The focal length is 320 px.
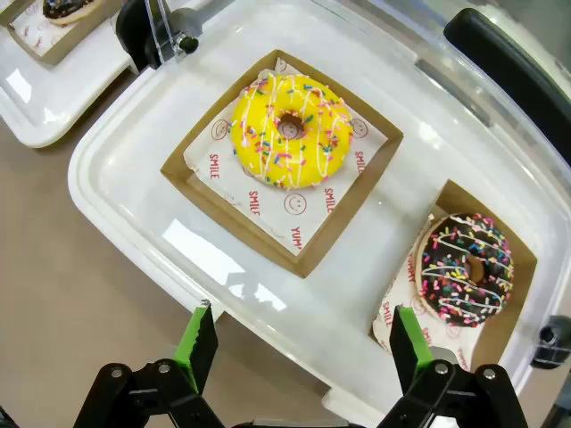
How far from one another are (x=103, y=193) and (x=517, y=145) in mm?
406

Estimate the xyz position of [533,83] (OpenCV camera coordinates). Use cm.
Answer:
(7.3, -4.1, 6.9)

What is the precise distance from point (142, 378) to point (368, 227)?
0.21 metres

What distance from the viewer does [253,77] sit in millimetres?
248

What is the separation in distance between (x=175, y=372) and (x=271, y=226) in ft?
0.56

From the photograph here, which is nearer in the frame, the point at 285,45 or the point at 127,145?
the point at 127,145

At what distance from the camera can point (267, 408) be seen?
0.24 meters

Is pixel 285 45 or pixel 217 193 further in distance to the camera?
pixel 285 45

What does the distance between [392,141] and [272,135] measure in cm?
10.2

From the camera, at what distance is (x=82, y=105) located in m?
0.23

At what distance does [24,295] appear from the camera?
22.5 cm

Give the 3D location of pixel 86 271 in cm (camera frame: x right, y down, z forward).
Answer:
(-17.1, 4.3, 23.7)

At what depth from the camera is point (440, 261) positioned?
0.23 metres

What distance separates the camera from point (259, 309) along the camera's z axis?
0.794 ft

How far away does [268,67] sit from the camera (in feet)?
0.82

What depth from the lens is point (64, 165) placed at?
247 mm

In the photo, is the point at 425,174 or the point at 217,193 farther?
the point at 425,174

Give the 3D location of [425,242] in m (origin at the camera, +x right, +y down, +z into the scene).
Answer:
(0.111, 0.017, 0.241)

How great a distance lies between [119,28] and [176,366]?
258 millimetres

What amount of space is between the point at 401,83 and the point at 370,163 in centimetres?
10.1

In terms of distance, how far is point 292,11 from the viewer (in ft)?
0.94
